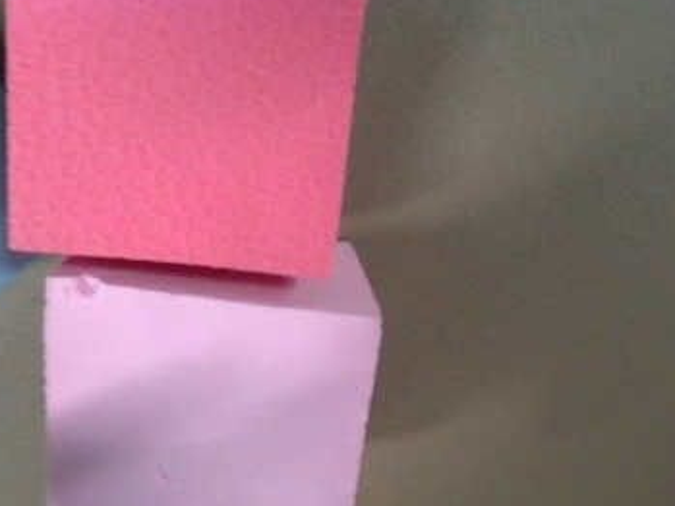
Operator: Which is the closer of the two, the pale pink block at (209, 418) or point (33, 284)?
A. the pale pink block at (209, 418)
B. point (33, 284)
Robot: A.
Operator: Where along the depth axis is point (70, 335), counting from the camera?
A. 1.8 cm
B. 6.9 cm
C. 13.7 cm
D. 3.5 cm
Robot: C.
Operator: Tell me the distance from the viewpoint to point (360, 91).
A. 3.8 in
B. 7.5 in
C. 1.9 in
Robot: B.
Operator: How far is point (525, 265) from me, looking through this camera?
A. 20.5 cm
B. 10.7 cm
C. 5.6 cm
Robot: A.
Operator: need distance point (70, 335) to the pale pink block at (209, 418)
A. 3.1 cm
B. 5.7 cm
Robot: A.
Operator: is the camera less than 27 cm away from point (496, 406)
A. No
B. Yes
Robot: B.
